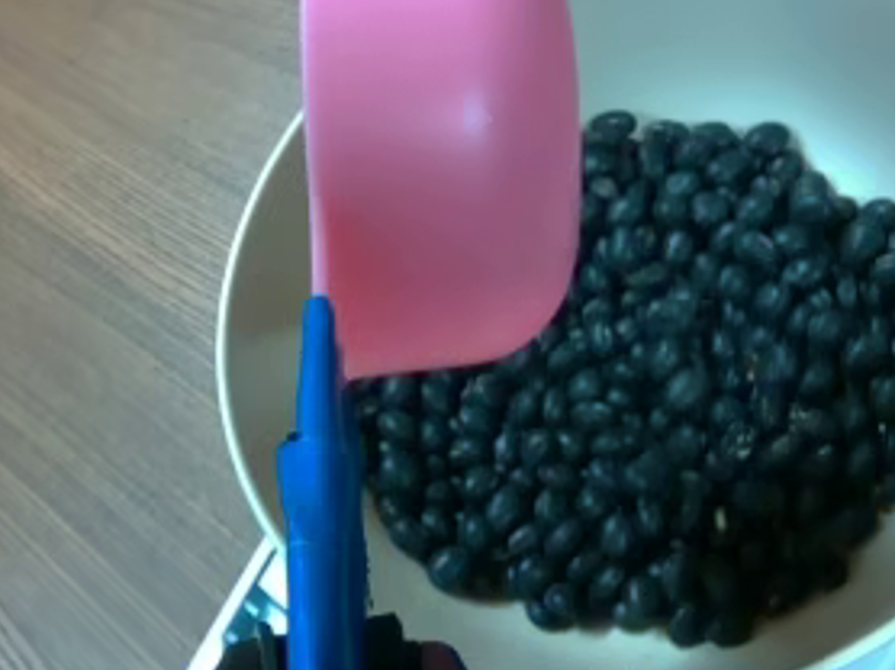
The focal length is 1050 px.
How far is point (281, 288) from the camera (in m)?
0.251
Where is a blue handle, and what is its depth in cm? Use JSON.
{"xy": [320, 455], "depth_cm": 8.8}
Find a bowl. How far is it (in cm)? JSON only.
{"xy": [758, 20], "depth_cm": 23.1}
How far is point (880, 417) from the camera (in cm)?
21.6
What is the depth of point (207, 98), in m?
0.413
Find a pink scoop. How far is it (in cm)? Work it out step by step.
Pixel: (442, 114)
Edges: (307, 124), (577, 124)
Apparent size = 577 - 307 = 270 px
True size ≈ 3.3 cm
Depth = focal length × true size / apparent size = 1050 × 3.3 / 270 = 12.8 cm
